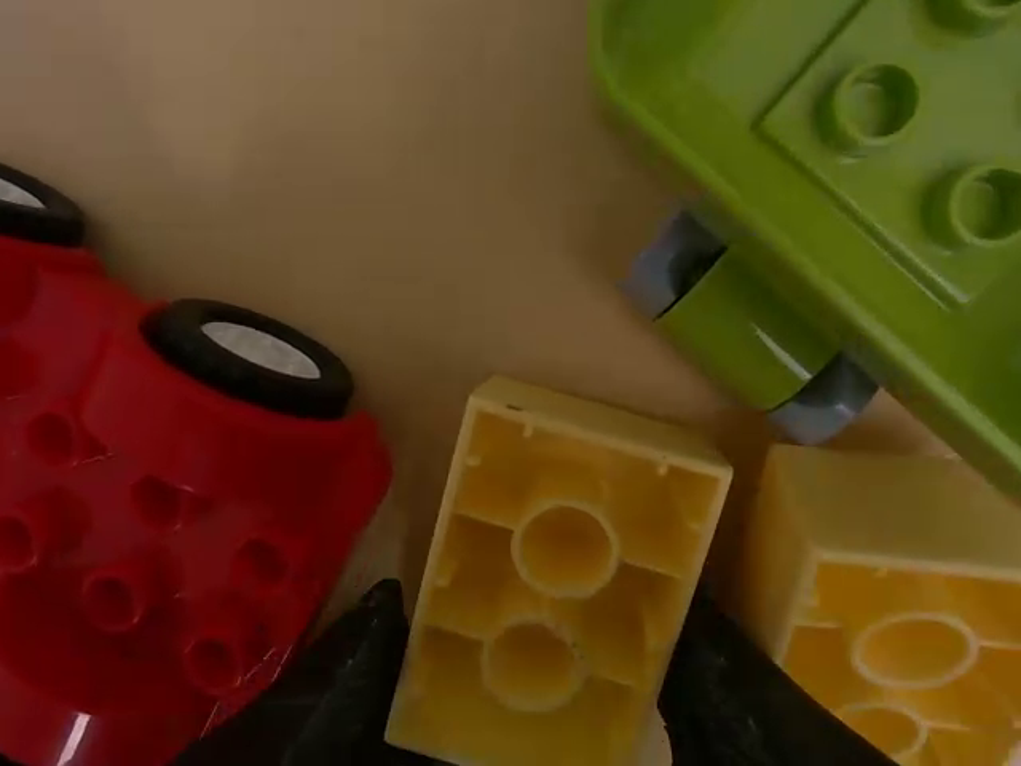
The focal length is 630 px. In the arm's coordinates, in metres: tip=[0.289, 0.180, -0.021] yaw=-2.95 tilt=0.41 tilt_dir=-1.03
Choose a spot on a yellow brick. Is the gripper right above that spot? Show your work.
Yellow brick: at (568, 546)
Spot straight below the gripper: (527, 615)
Offset right in the picture ~ 0.008 m
Offset up in the picture ~ 0.016 m
Picture right, in the arm's axes = (cos(yaw), sin(yaw)) = (cos(-2.95), sin(-2.95)) = (-0.982, -0.190)
Picture up, in the arm's axes = (-sin(yaw), cos(yaw)) = (0.190, -0.982)
Move = offset right * picture right + offset up * picture up = 0.008 * (-0.982, -0.190) + 0.016 * (0.190, -0.982) = (-0.005, -0.017) m
Goal = tip + move = (0.289, 0.180) + (-0.005, -0.017) = (0.284, 0.163) m
Distance to move = sqrt((-0.005)**2 + (-0.017)**2) = 0.018 m
Lined up (within 0.02 m)? 0.018 < 0.02, so yes
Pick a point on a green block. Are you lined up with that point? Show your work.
Green block: at (831, 176)
Spot straight below the gripper: (527, 615)
Offset right in the picture ~ 0.037 m
Offset up in the picture ~ 0.059 m
Picture right, in the arm's axes = (cos(yaw), sin(yaw)) = (cos(-2.95), sin(-2.95)) = (-0.982, -0.190)
Picture up, in the arm's axes = (-sin(yaw), cos(yaw)) = (0.190, -0.982)
Move = offset right * picture right + offset up * picture up = 0.037 * (-0.982, -0.190) + 0.059 * (0.190, -0.982) = (-0.025, -0.065) m
Goal = tip + move = (0.289, 0.180) + (-0.025, -0.065) = (0.264, 0.115) m
Distance to move = sqrt((-0.025)**2 + (-0.065)**2) = 0.070 m
Lined up (within 0.02 m)? 0.070 >= 0.02, so no
